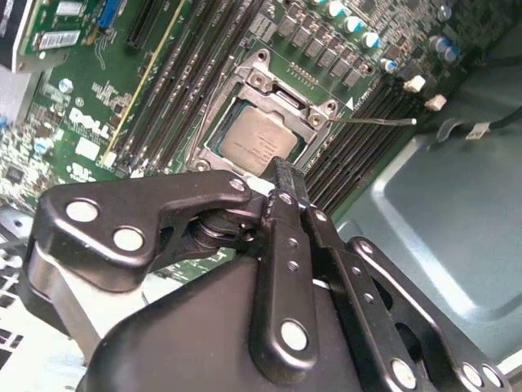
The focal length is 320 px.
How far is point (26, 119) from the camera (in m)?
0.210
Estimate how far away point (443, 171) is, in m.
0.199
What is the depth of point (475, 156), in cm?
18.4
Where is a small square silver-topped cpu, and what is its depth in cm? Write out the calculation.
Position in the image: (258, 136)
Edges: (232, 124), (284, 158)
Size in pixels = √((284 − 232)² + (158 − 124)²) = 62 px
Actual size ≈ 4.3 cm
Distance = focal length × actual size ÷ size in pixels = 320 × 4.3 ÷ 62 = 22.2 cm
